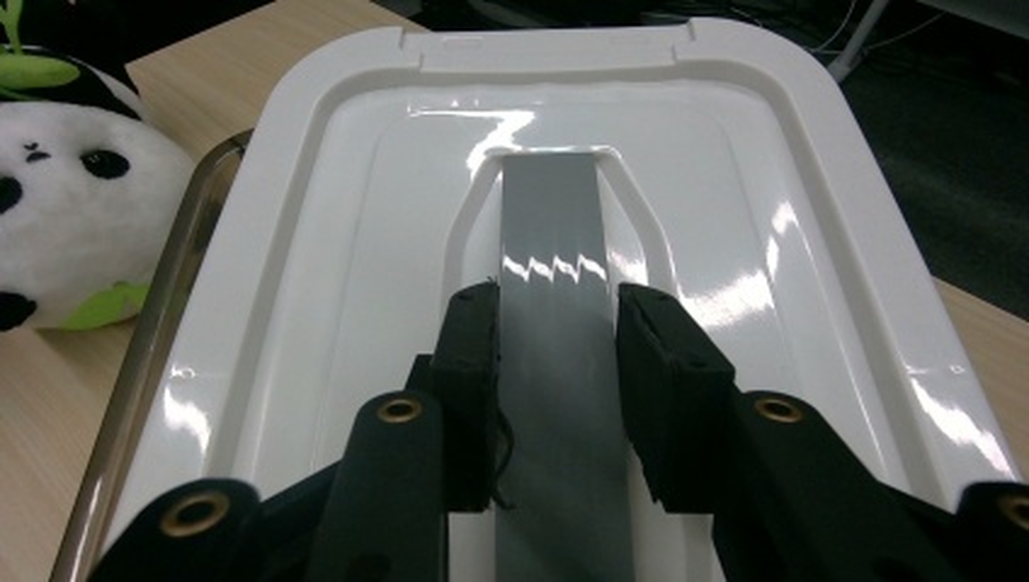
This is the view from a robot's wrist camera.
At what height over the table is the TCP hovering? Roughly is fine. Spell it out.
Twenty centimetres

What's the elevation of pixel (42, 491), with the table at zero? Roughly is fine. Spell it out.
Zero centimetres

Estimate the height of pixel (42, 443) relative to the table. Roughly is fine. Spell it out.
Zero centimetres

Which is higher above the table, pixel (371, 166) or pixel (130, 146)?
Pixel (371, 166)

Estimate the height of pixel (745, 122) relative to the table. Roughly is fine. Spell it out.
Eighteen centimetres

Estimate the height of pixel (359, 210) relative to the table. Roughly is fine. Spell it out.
Seventeen centimetres

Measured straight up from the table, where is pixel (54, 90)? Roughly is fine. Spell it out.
Eleven centimetres

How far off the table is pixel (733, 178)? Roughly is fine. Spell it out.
Eighteen centimetres

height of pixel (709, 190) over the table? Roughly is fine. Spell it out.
Seventeen centimetres

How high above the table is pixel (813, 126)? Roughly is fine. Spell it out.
Nineteen centimetres

